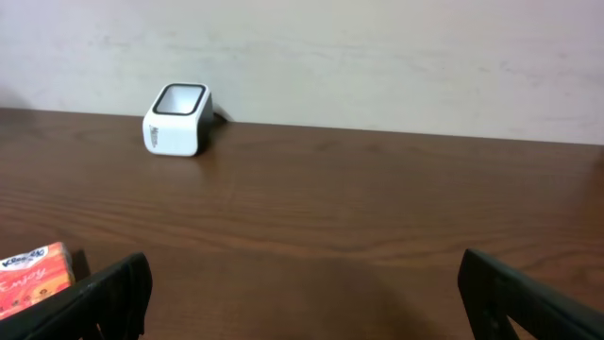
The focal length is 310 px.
Input: Report the distance the orange box at pixel [36, 275] lies ahead of the fingertips along the gripper's heading.
1: 8.4 inches
2: 2.6 inches
3: 4.7 inches
4: 15.1 inches
Output: 3
Input: The orange box at pixel [36, 275] is on the left or the right of the end effector?
1: left
2: right
Output: 1
